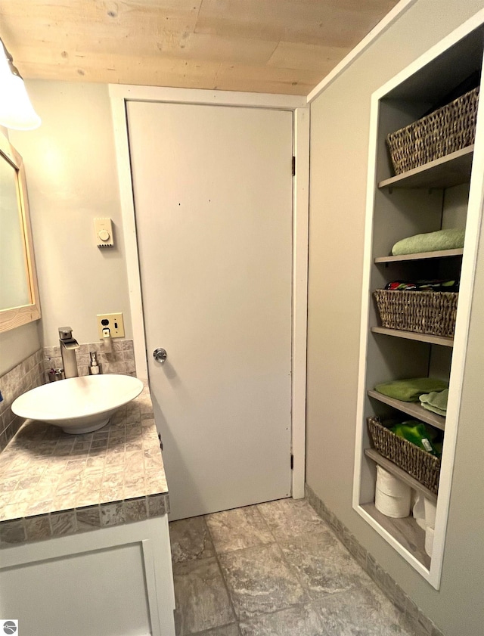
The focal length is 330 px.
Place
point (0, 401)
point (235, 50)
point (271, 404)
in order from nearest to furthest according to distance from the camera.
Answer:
point (0, 401)
point (235, 50)
point (271, 404)

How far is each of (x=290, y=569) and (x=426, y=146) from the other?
177cm

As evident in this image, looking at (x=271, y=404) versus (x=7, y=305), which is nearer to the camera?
(x=7, y=305)

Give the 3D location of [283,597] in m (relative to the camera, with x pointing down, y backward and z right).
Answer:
(1.14, -1.33, 0.17)

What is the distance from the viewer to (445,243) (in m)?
1.03

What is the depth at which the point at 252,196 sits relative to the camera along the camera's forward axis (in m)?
1.61

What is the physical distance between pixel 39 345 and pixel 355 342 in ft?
4.54

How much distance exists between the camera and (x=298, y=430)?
1.86 meters

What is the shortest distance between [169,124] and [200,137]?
5.9 inches

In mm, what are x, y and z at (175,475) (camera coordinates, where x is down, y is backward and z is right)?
(839, -1736, -353)

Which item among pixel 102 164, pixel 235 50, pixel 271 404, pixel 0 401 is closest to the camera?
pixel 0 401

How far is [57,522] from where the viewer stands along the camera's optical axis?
2.45 ft

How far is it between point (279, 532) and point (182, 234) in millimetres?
1583

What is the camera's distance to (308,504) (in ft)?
6.16

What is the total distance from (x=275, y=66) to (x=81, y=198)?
1.00 meters

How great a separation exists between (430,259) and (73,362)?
1.53m

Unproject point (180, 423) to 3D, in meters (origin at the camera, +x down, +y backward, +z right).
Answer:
(0.55, -1.70, -0.32)

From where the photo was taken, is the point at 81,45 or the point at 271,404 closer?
the point at 81,45

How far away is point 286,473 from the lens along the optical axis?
1.90 metres

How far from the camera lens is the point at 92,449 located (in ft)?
3.29

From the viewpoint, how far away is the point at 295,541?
161cm

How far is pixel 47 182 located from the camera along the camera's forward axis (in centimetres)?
140
